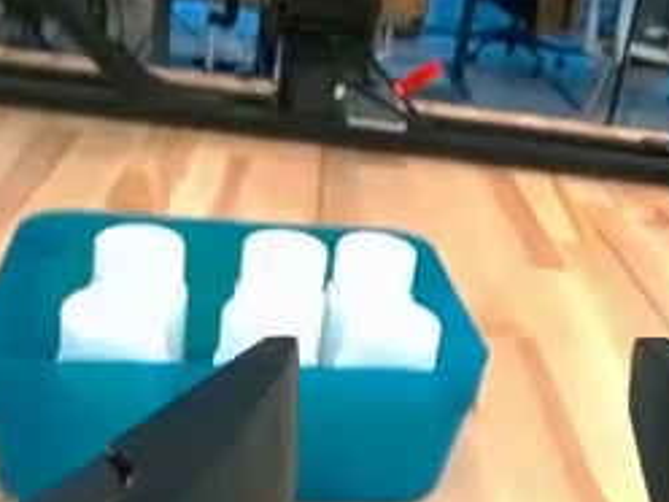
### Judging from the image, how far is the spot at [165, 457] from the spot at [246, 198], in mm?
~549 mm

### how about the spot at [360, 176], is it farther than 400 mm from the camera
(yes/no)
yes

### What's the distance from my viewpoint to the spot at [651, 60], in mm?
I'd say 3480 mm.

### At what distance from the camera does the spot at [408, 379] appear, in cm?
I'd estimate 31.3 cm.

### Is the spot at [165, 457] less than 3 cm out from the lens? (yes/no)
no

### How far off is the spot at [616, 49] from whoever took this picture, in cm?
It's roughly 340.5 cm from the lens.

